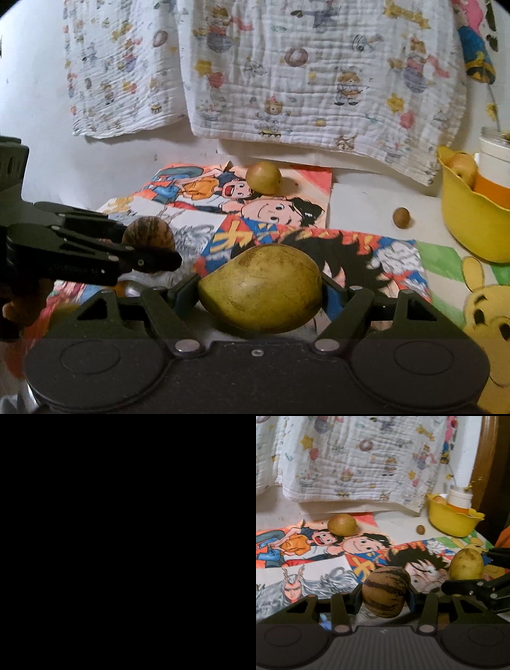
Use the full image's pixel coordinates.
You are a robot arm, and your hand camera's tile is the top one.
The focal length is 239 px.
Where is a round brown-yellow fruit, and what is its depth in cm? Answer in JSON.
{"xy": [264, 177], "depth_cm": 37.5}
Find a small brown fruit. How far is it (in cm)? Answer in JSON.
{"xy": [401, 217], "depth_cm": 28.8}
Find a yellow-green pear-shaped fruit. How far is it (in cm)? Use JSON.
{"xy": [260, 288], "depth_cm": 10.5}
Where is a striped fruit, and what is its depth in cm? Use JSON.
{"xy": [149, 234], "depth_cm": 17.6}
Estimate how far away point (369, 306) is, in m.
0.076
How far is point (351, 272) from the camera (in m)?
0.241
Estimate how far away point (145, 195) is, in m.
0.415
